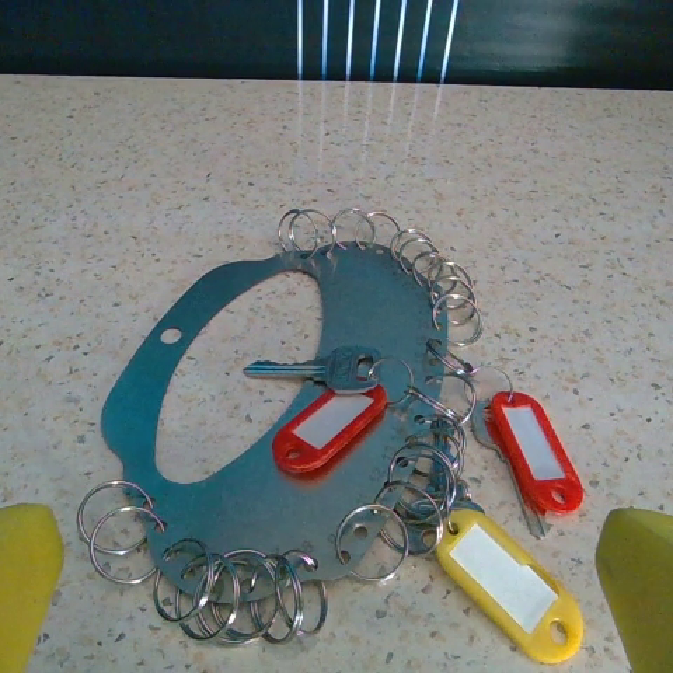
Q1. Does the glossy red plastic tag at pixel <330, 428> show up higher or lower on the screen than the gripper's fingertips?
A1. In the 2D image, the glossy red plastic tag at pixel <330, 428> appears higher than the gripper's fingertips.

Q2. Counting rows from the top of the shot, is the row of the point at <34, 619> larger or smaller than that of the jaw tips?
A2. The row number is larger for the point at <34, 619>.

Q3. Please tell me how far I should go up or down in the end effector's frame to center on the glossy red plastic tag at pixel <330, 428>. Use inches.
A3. You'd move 1.8 in down.

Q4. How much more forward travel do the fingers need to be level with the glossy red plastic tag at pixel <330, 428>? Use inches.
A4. Something like 3.6 in.

